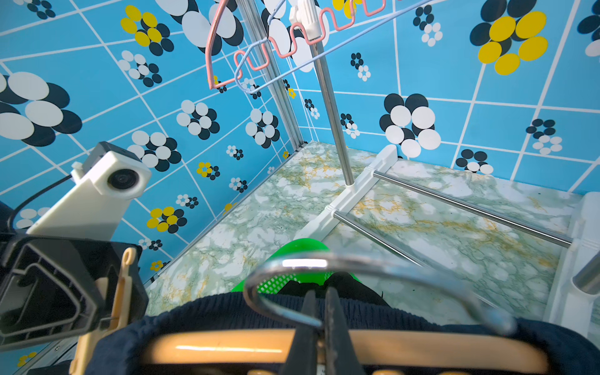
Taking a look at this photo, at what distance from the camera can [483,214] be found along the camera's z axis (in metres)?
0.43

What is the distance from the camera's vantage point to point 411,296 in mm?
366

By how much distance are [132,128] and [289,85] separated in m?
0.48

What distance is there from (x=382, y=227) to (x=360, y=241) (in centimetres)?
5.9

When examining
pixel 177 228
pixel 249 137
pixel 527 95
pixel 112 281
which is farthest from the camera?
pixel 249 137

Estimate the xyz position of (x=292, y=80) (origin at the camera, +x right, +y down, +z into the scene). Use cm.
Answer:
(-6.8, -33.8, 73.5)

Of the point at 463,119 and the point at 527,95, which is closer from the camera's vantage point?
the point at 527,95

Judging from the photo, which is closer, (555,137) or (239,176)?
(555,137)

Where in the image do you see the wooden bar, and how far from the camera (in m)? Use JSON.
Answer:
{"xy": [227, 348], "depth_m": 0.096}

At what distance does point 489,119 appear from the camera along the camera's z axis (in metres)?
0.43

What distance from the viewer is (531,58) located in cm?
34.5

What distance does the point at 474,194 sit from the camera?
0.47m

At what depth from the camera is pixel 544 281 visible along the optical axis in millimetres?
326

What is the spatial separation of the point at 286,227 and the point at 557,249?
525 millimetres

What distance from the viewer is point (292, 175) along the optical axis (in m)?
0.73

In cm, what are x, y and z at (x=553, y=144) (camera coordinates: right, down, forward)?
(44.9, -6.7, 38.7)

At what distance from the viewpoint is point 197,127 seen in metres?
0.64

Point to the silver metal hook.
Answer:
(357, 270)

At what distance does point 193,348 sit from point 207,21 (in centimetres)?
74.1
